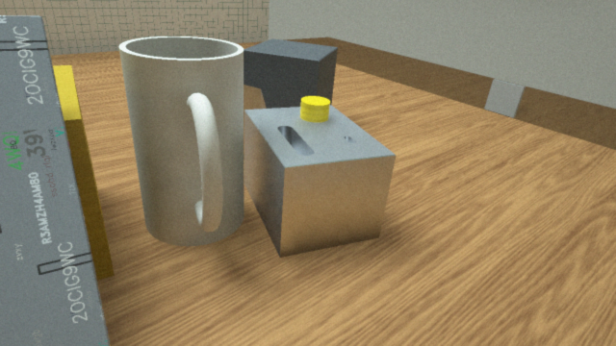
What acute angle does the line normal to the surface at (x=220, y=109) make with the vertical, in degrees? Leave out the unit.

90

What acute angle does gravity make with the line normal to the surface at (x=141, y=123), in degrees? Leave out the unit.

90

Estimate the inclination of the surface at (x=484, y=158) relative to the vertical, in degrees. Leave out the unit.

90

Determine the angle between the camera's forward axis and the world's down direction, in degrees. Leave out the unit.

62

